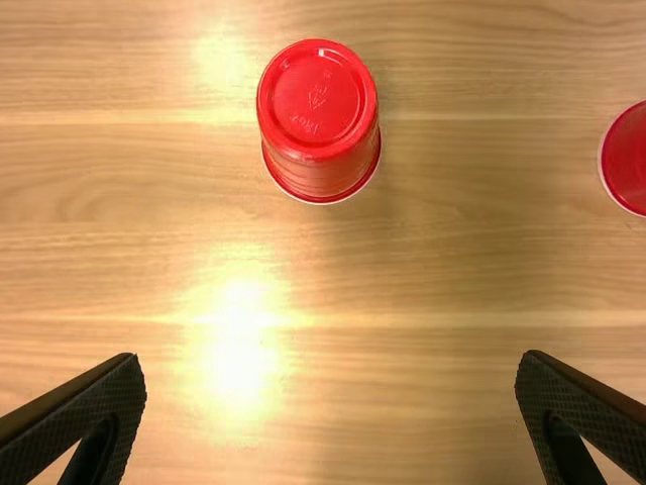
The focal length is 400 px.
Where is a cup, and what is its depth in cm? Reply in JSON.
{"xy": [317, 110], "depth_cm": 20.3}
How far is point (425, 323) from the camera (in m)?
0.321
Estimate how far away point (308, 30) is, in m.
0.308
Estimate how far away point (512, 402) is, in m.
0.324
